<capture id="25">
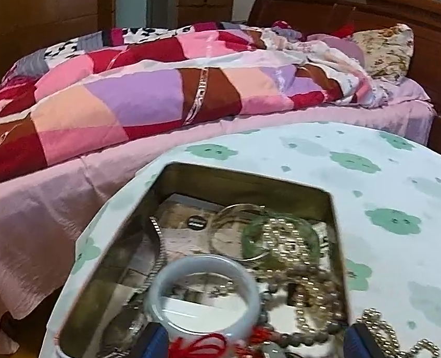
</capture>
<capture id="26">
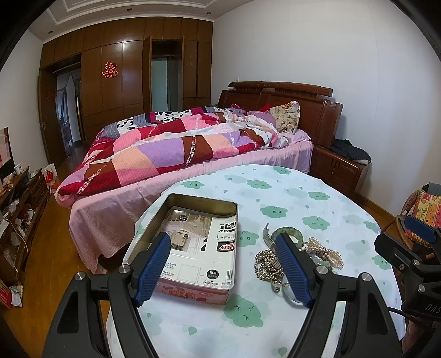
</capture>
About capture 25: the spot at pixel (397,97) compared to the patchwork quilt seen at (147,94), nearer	patchwork quilt seen at (147,94)
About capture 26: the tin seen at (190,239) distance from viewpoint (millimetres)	303
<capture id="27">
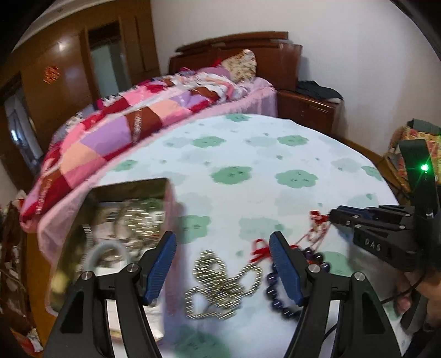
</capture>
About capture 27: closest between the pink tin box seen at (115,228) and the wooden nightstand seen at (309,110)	pink tin box
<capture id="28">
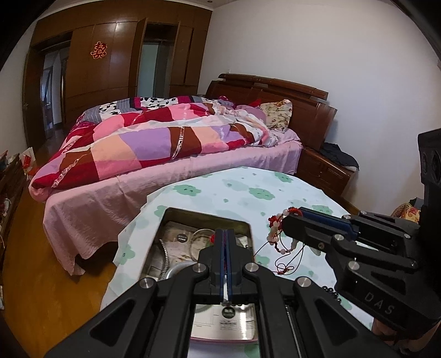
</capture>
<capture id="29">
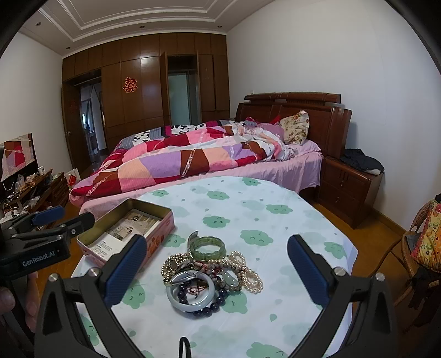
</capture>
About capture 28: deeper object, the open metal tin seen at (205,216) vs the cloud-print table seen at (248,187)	cloud-print table
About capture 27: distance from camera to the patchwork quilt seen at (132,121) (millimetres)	698
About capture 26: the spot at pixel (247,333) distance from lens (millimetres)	160
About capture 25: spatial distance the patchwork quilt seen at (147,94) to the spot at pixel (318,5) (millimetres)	1819
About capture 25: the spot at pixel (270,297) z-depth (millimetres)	203
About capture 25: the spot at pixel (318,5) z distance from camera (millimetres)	2008
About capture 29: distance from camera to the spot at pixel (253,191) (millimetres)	505
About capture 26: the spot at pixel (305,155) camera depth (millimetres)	1371
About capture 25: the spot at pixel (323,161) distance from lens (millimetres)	400
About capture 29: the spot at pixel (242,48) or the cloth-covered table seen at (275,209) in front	cloth-covered table seen at (275,209)
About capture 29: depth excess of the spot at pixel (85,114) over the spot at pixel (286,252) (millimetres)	2683
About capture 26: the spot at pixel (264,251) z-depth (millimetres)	286
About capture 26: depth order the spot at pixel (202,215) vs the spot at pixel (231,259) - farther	spot at pixel (202,215)
